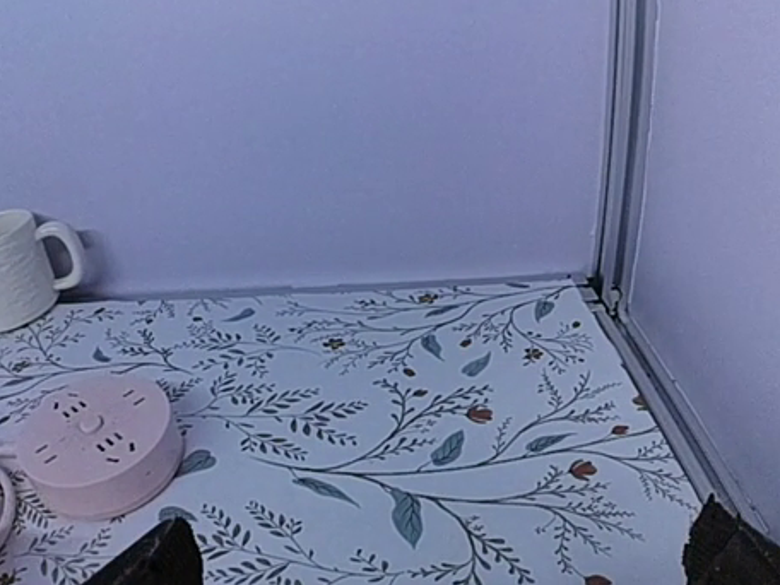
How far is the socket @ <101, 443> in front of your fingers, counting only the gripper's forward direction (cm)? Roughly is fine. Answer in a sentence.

Moving straight along its axis, the tool tip reaches the level of the socket @ <101, 443> after 14 centimetres.

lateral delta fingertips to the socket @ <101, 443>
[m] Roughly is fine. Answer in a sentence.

Measured sideways from the fingers, the position of the socket @ <101, 443> is 0.18 metres left.

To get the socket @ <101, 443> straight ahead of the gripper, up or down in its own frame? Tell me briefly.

You'd move down.

